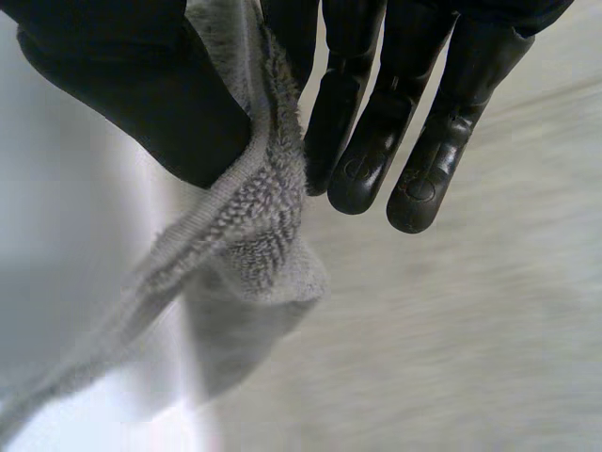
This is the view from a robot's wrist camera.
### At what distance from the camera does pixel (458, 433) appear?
That's 52.4 centimetres.

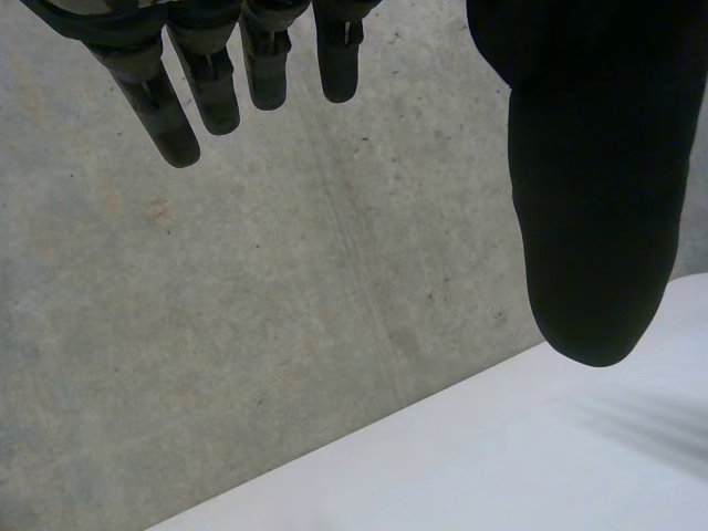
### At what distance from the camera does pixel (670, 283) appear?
That's 85.3 centimetres.

